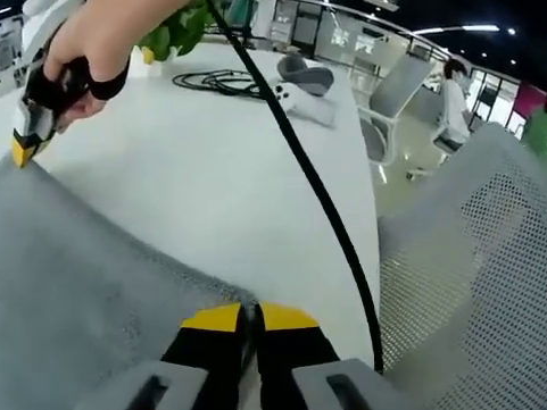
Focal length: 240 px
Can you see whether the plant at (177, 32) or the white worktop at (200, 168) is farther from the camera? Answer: I'd go with the plant.
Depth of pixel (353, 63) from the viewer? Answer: 519.6 cm from the camera.
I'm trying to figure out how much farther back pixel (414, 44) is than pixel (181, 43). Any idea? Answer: Just about 412.6 cm.
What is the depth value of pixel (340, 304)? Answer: The depth is 16.5 cm.
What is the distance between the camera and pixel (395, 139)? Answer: Approximately 98.5 cm.
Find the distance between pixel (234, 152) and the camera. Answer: Roughly 29.2 cm from the viewpoint.
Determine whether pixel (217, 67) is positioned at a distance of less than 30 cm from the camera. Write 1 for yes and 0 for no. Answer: 0
